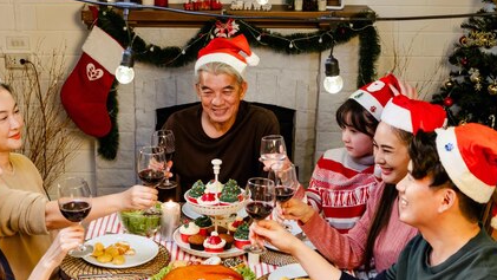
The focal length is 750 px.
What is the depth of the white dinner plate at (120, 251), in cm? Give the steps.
Endpoints: (82, 257), (155, 257)
Real size ≈ 24.2 cm
Size in the image = 155 − 82 = 73 px
Distance from the camera = focal length × real size / size in the image = 750 × 24.2 / 73 = 248.6 cm
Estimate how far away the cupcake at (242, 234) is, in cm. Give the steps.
Endpoints: (242, 223), (243, 248)
Real size ≈ 8.5 cm
Size in the image = √((243 − 242)² + (248 − 223)²) = 25 px
Distance from the camera = focal length × real size / size in the image = 750 × 8.5 / 25 = 255.0 cm
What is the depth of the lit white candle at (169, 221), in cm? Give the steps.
Endpoints: (170, 200), (168, 241)
Real size ≈ 13.9 cm
Size in the image = √((170 − 168)² + (241 − 200)²) = 41 px
Distance from the camera = focal length × real size / size in the image = 750 × 13.9 / 41 = 254.3 cm
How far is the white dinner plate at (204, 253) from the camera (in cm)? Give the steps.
Endpoints: (173, 233), (243, 254)
Real size ≈ 23.9 cm
Size in the image = √((243 − 173)² + (254 − 233)²) = 73 px
Distance from the camera = focal length × real size / size in the image = 750 × 23.9 / 73 = 245.5 cm
